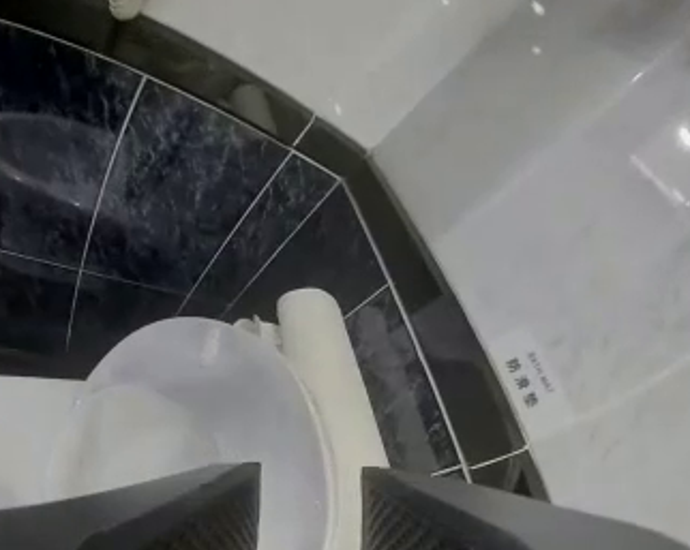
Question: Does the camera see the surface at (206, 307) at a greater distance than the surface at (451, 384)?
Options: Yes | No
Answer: Yes

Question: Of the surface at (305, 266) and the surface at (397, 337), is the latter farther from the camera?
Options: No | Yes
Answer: No

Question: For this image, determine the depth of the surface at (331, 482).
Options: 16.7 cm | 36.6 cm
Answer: 16.7 cm

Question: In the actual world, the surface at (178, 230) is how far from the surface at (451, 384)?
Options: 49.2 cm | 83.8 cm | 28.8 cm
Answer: 49.2 cm

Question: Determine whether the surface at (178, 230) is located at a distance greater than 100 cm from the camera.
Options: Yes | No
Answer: No

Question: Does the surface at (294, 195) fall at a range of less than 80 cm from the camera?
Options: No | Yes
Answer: Yes

